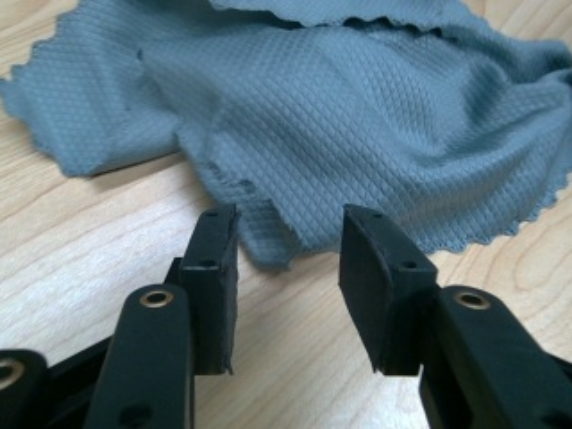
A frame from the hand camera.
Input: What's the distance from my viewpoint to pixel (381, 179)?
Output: 4.6 inches
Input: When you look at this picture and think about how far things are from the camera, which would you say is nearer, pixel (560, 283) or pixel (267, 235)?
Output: Pixel (267, 235)
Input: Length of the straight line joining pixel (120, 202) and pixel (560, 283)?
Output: 6.6 inches
